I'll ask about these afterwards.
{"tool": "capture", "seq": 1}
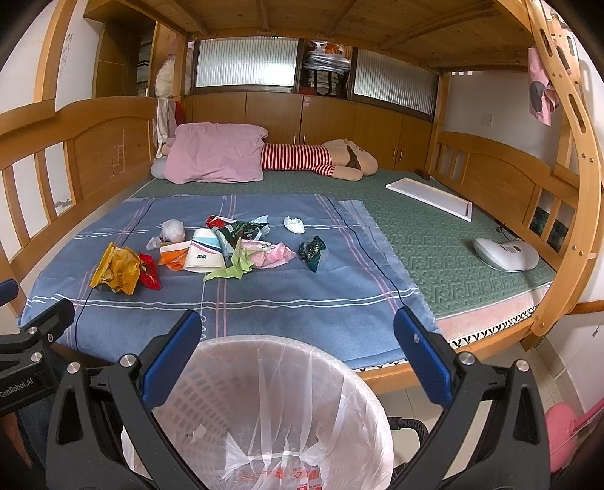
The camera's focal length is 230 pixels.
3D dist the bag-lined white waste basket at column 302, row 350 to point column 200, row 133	120.0 cm
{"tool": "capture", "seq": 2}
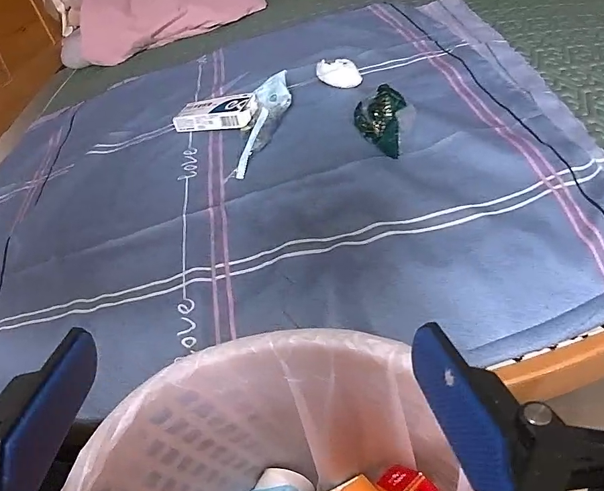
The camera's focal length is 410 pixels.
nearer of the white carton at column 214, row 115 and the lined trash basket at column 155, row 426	the lined trash basket
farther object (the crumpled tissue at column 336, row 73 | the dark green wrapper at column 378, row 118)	the crumpled tissue
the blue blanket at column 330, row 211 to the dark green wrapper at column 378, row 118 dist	11.4 cm
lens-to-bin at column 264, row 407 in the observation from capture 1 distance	29.1 cm
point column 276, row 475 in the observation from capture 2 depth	32.0 cm
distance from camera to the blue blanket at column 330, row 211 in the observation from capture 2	39.8 cm
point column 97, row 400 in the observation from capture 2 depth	32.2 cm
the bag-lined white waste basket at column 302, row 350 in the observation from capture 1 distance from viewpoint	25.5 cm
